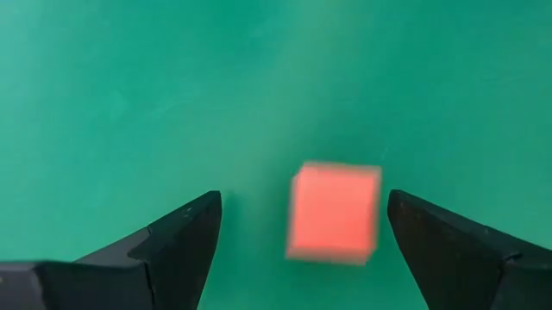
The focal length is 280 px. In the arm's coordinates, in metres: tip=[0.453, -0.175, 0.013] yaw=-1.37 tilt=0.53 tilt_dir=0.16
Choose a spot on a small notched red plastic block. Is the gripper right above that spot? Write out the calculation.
Small notched red plastic block: pixel (336, 189)
Spot straight below the gripper: (303, 206)
Offset right in the image ≈ 0.012 m
Offset up in the image ≈ 0.007 m
Image right, in the arm's axes = (cos(yaw), sin(yaw)) = (cos(-1.37), sin(-1.37)) = (0.199, -0.980)
Image up, in the arm's axes = (-sin(yaw), cos(yaw)) = (0.980, 0.199)
Move = offset right * image right + offset up * image up = 0.012 * (0.199, -0.980) + 0.007 * (0.980, 0.199) = (0.009, -0.010) m
New position = tip + move = (0.453, -0.175) + (0.009, -0.010) = (0.462, -0.185) m
Distance to move = sqrt(0.009^2 + (-0.010)^2) = 0.013 m
Lined up (within 0.02 m)? 0.013 < 0.02, so yes
